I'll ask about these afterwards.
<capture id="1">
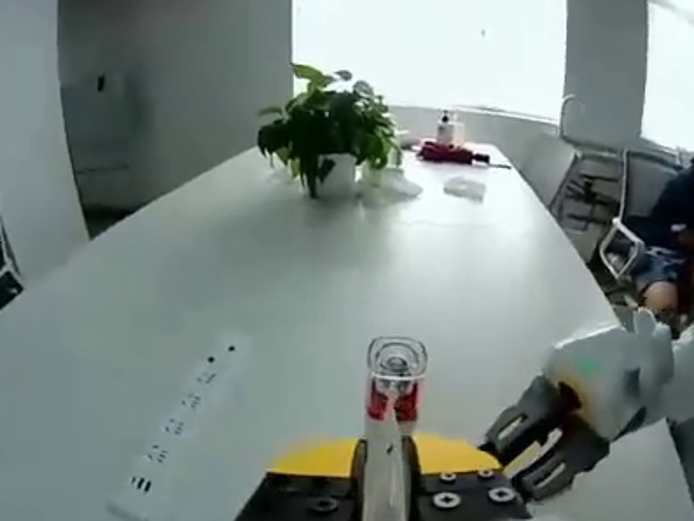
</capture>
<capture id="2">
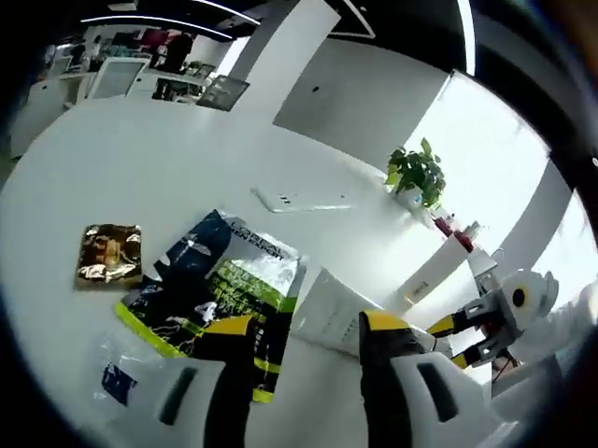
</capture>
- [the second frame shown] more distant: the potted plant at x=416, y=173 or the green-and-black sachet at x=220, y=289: the potted plant
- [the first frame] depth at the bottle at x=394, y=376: 23.0 centimetres
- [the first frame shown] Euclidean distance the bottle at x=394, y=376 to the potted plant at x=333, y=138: 74.9 centimetres
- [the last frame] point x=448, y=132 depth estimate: 178.5 centimetres
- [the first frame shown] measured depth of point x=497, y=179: 120.1 centimetres
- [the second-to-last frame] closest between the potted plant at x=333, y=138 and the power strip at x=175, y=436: the power strip
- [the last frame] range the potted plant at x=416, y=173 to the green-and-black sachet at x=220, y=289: 97.2 centimetres
